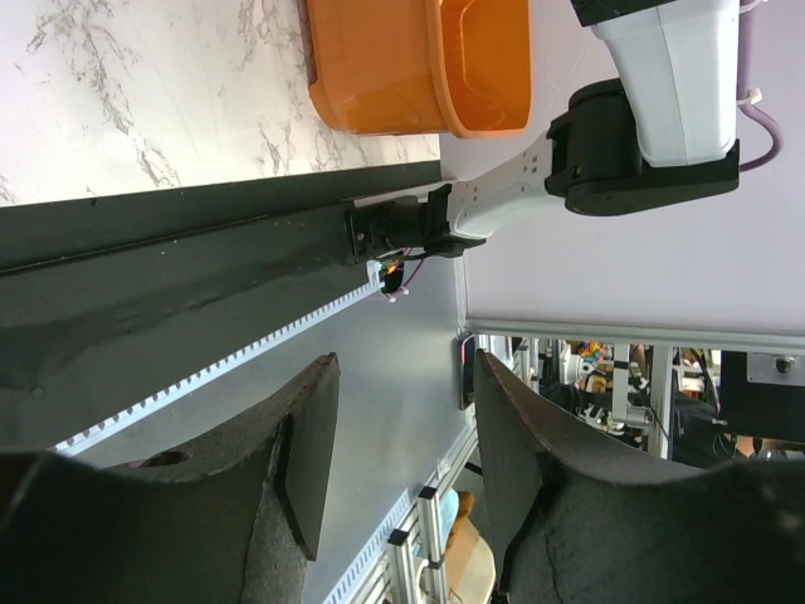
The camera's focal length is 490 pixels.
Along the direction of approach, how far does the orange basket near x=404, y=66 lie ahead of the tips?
About 39.7 cm along the axis.

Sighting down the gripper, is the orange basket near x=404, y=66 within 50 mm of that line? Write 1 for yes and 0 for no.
0

